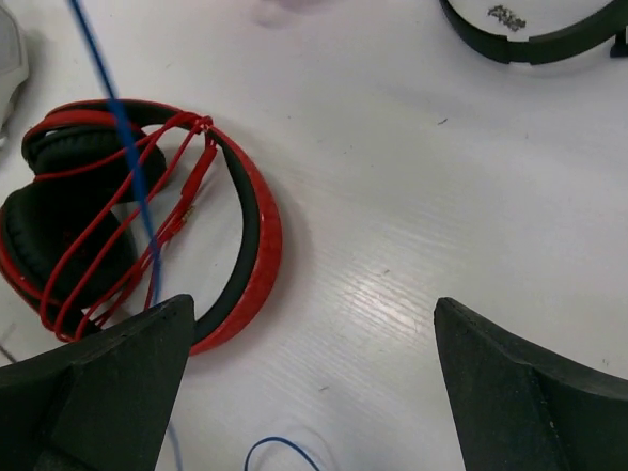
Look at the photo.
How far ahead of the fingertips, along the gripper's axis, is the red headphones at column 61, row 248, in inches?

3.3 in along the approach axis.

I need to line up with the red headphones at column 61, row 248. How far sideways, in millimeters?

Approximately 158 mm left.

